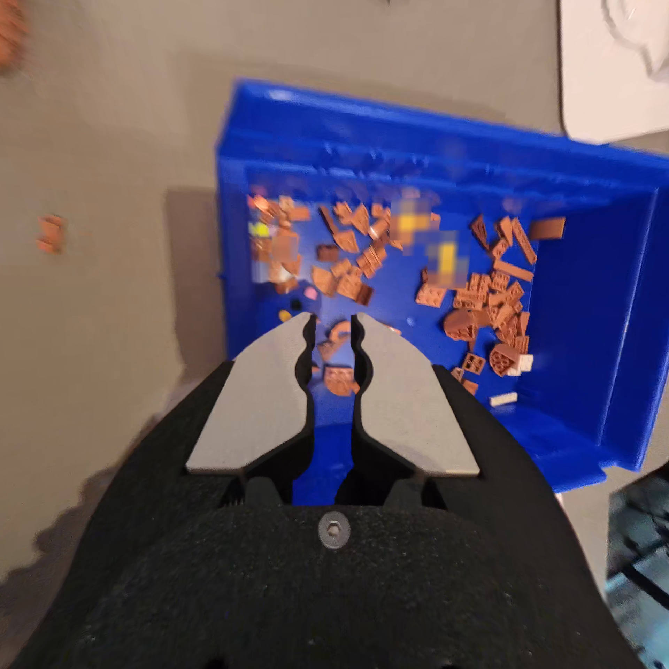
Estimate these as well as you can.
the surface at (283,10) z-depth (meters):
0.18
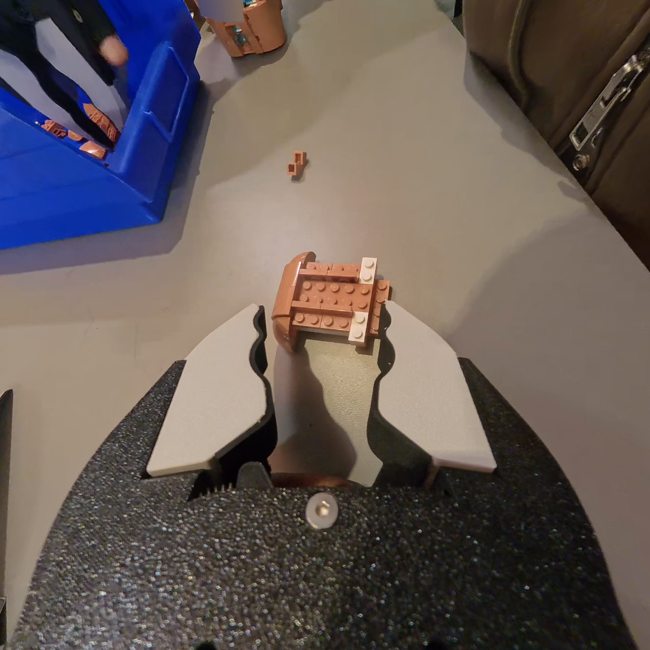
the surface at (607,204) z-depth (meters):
0.14
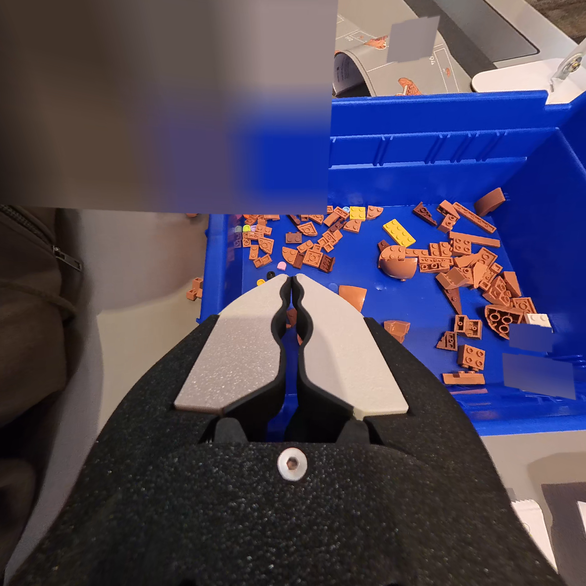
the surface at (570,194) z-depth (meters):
0.19
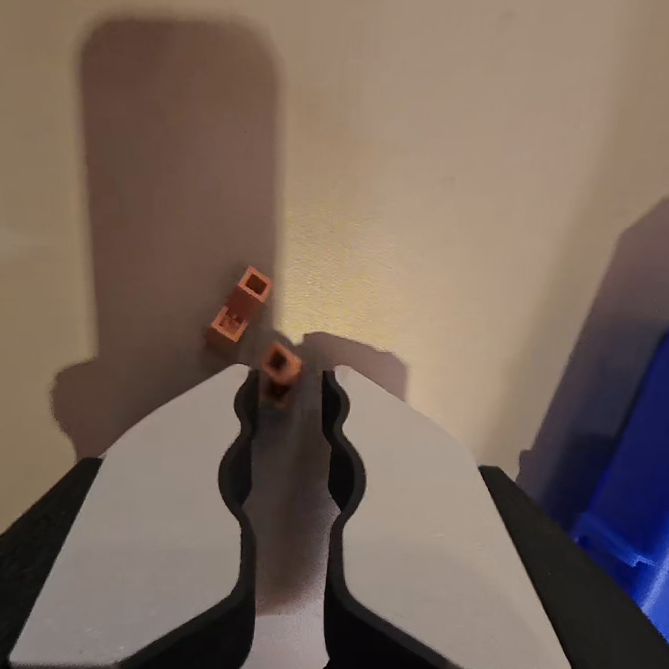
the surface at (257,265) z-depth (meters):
0.15
